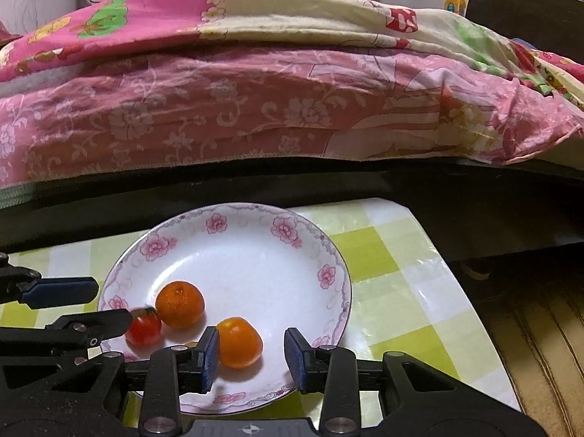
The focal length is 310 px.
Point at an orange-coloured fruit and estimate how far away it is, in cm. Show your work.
Position in the image: (180, 301)
Endpoints: (169, 283), (191, 326)
Apparent size = √((191 − 169)² + (326 − 283)²) = 48 px
True size ≈ 3.5 cm
Depth = focal length × true size / apparent size = 310 × 3.5 / 48 = 22.6 cm
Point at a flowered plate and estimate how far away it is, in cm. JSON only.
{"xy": [261, 264], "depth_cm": 25.8}
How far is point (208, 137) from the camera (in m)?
0.27
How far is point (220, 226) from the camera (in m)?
0.28
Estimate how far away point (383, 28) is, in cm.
25.9
